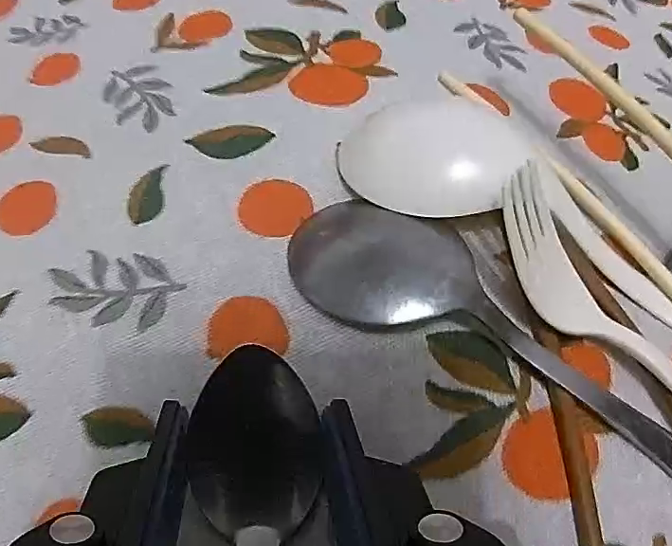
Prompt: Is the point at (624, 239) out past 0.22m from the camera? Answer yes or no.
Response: No

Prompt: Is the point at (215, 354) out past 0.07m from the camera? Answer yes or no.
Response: Yes

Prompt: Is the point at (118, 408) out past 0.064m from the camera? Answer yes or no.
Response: Yes

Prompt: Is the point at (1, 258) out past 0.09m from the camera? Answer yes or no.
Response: Yes

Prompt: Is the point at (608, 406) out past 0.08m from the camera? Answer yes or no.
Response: Yes

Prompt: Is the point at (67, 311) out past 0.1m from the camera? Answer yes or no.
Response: Yes

